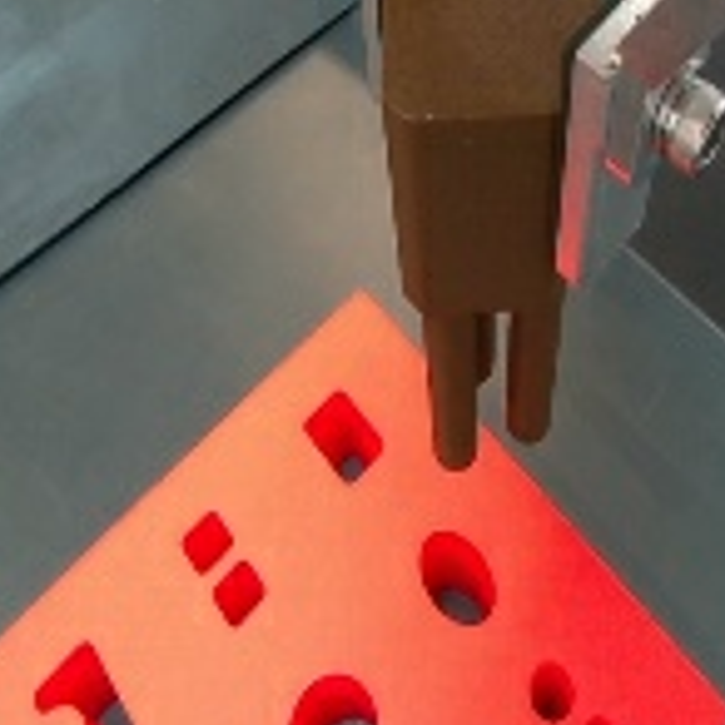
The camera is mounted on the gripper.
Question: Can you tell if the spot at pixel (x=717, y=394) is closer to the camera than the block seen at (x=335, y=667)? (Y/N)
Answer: N

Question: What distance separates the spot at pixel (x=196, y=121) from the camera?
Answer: The depth is 0.545 metres.

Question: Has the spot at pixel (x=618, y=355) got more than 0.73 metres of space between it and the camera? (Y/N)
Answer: N

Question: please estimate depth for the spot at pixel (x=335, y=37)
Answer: Depth: 0.575 metres.

